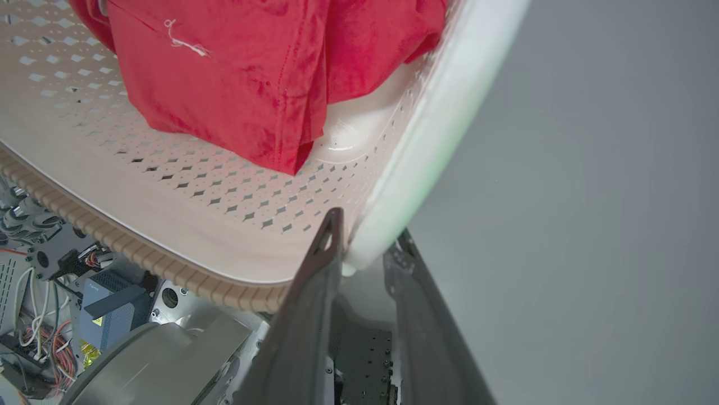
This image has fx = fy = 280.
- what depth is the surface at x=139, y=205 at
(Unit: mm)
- 161 millimetres
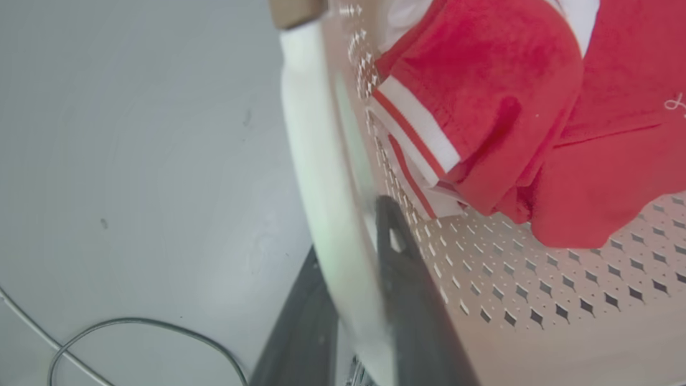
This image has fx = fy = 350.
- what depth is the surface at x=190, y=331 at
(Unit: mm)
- 530 millimetres
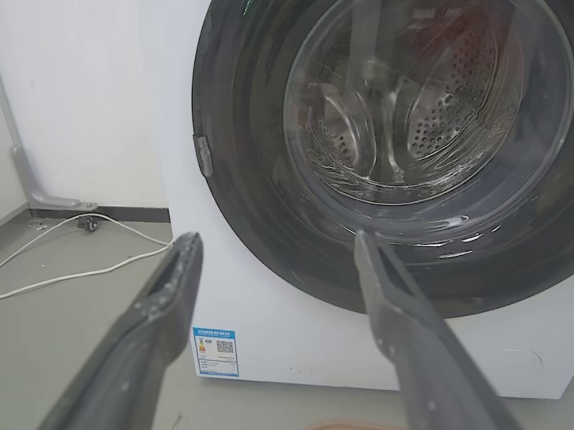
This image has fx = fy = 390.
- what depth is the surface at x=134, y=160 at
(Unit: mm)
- 1141 millimetres
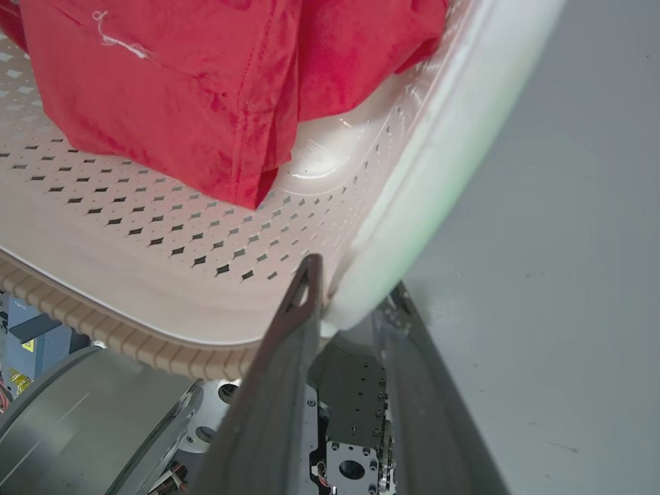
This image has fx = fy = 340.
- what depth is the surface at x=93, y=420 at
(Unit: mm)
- 257 millimetres
